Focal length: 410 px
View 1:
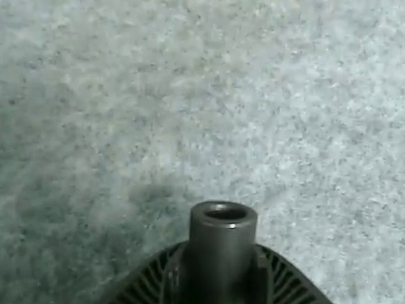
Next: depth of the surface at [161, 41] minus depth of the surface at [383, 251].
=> About 0.044 m
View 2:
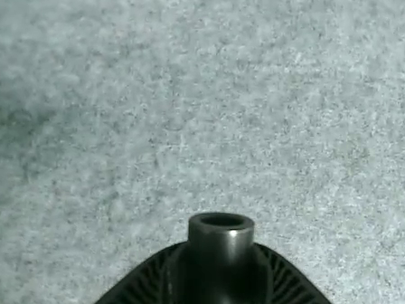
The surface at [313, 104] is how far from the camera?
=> About 0.262 m
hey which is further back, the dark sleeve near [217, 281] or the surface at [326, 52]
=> The surface at [326, 52]
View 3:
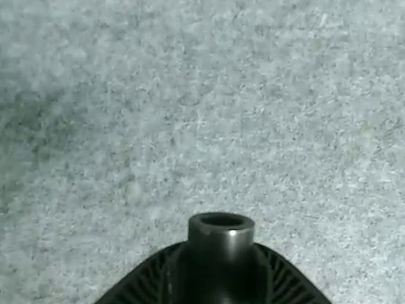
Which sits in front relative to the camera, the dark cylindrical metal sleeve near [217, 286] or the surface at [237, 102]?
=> The dark cylindrical metal sleeve near [217, 286]
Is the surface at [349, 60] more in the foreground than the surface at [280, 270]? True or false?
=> False
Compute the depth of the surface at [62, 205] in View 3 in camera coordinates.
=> About 0.219 m
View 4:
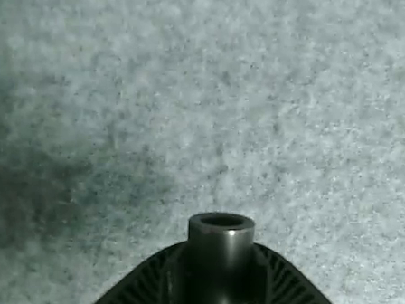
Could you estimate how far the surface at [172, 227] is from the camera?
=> About 0.169 m
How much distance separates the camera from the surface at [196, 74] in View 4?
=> About 0.175 m
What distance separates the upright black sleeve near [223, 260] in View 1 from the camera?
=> About 0.111 m
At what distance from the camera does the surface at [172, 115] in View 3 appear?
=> About 0.226 m
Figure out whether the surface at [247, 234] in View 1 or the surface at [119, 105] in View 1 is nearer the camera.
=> The surface at [247, 234] in View 1
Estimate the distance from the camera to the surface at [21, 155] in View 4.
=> About 0.167 m
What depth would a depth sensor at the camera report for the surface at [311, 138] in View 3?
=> About 0.236 m
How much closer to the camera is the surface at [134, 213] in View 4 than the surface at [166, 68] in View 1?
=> 0.028 m
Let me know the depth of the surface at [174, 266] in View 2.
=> About 0.115 m
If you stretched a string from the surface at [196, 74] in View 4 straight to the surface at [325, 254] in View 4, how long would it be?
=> About 0.096 m
